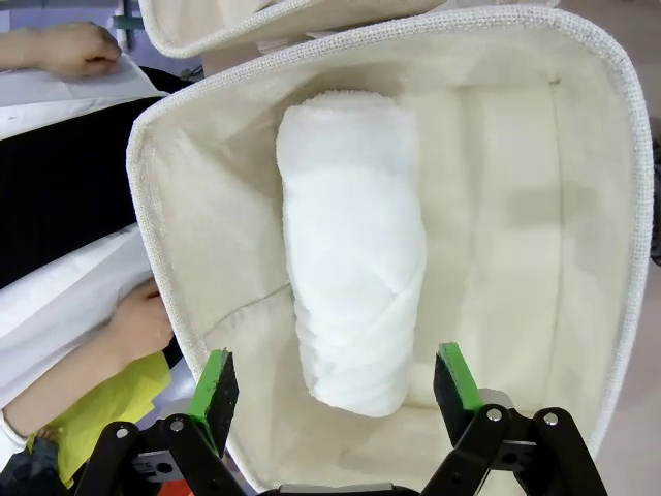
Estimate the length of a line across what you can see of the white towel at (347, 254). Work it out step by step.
Real size ≈ 8.4 cm
Edges: (287, 258), (425, 249)
Size in the image = √((425 - 287)² + (258 - 249)²) = 138 px
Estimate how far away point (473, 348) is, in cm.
27.4
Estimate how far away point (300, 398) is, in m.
0.308
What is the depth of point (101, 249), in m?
0.335
